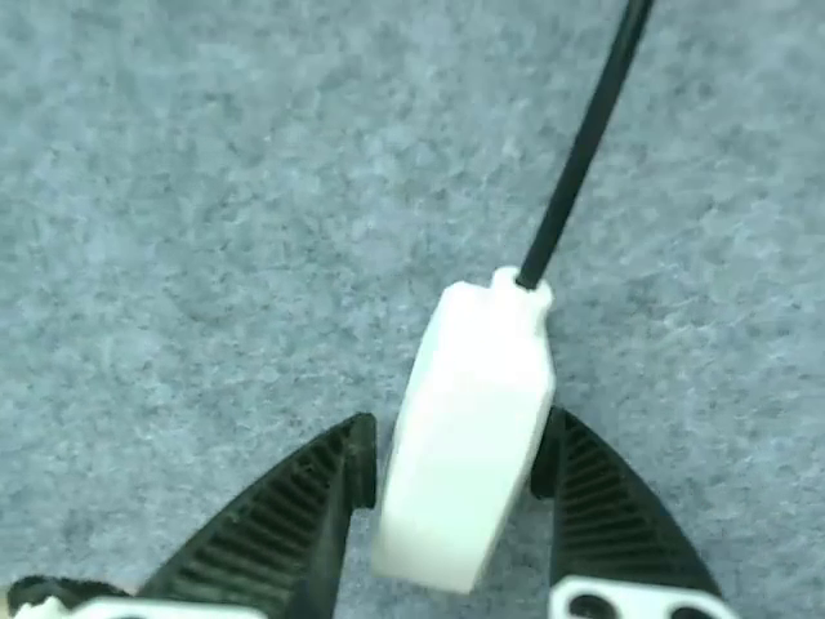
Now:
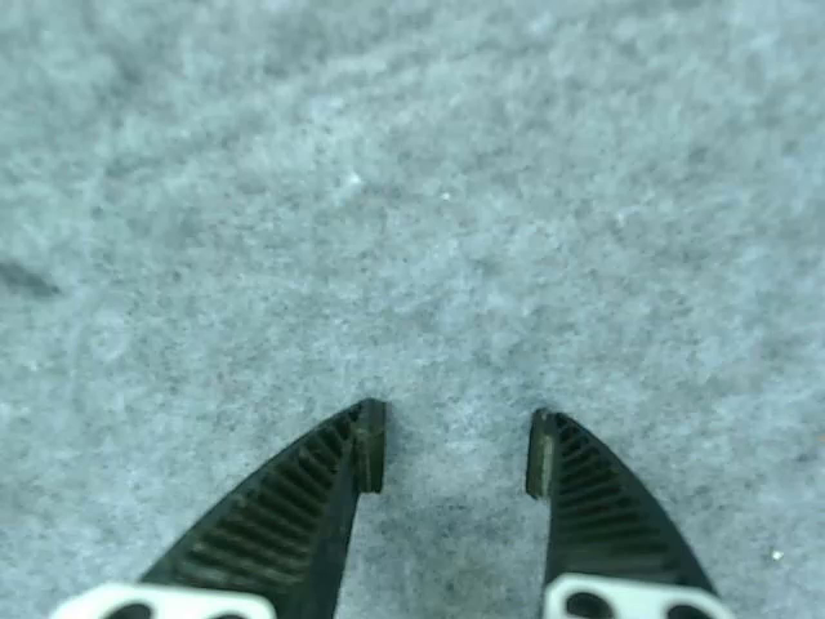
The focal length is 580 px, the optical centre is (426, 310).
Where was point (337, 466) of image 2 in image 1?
on the gripper
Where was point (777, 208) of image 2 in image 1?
out of view
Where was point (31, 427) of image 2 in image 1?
out of view
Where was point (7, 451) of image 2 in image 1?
out of view
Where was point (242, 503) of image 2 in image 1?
on the gripper
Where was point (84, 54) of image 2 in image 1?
out of view
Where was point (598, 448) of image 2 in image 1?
on the gripper
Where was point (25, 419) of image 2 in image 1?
out of view
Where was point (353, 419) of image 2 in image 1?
on the gripper
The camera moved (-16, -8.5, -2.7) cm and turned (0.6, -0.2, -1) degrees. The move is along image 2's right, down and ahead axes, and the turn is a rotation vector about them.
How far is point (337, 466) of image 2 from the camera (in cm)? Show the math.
Match in image 1: it moves with the camera, so can't triangulate
Depth by eye ≈ 10.0 cm
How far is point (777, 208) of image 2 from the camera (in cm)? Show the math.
Match in image 1: out of view, so can't triangulate
Depth by eye ≈ 10.3 cm
